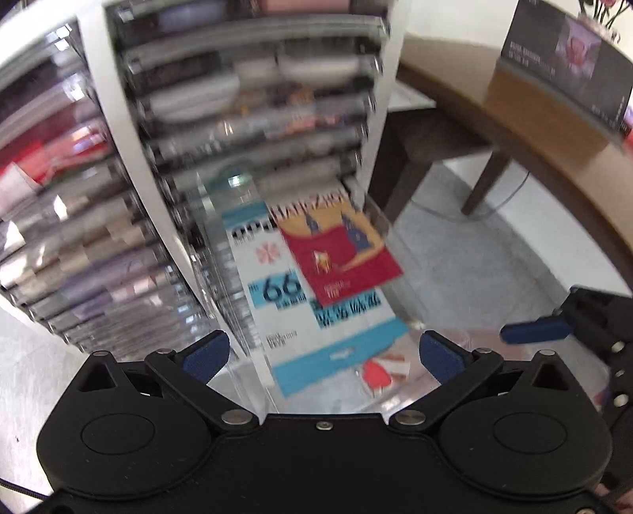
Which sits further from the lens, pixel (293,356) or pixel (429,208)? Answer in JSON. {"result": "pixel (429,208)"}
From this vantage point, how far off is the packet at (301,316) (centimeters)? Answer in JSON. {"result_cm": 31}
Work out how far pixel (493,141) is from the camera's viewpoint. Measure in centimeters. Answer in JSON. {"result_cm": 25}
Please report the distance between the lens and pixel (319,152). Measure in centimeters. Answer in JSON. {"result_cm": 33}
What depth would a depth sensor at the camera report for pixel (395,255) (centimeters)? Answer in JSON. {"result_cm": 36}
